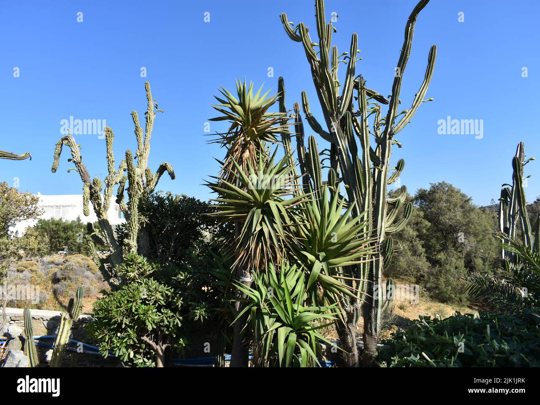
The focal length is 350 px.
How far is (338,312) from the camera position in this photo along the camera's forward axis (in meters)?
4.95

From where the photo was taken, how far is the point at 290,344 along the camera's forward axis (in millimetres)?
4261

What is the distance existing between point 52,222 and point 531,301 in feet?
88.0

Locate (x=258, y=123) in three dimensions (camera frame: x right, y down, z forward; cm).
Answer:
(-20, -136, 595)

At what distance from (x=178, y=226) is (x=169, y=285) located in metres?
1.52

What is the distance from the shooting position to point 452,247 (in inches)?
613

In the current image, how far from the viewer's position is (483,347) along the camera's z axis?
3476mm

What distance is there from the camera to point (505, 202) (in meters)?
9.51

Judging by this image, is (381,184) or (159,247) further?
(159,247)

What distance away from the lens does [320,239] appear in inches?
203

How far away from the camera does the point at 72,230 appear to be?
24.2m

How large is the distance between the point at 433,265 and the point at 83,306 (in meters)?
14.0

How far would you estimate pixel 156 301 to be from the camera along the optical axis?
5.91m

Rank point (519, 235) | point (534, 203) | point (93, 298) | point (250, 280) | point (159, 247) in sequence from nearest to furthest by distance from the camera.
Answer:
1. point (250, 280)
2. point (159, 247)
3. point (93, 298)
4. point (519, 235)
5. point (534, 203)

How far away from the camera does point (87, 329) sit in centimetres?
596

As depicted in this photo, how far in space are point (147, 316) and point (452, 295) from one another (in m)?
11.5

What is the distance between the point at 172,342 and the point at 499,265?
14555 mm

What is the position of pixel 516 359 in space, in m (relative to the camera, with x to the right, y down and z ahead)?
(2.26, 1.44, 3.16)

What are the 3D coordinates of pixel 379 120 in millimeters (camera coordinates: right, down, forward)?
(2117, -1590, 6669)

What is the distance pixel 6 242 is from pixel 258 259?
1058 cm

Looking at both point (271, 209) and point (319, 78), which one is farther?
point (319, 78)

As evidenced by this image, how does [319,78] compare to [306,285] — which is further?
[319,78]
